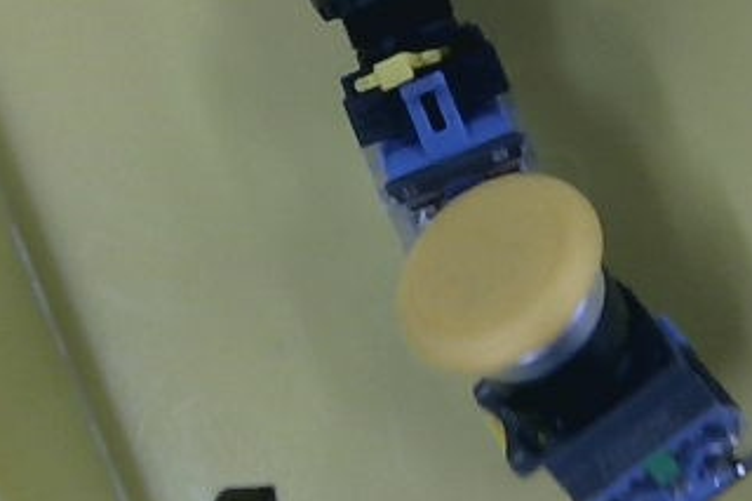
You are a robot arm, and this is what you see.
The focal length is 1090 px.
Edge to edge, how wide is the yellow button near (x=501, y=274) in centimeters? 3.7
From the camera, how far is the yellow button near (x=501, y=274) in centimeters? 18.0
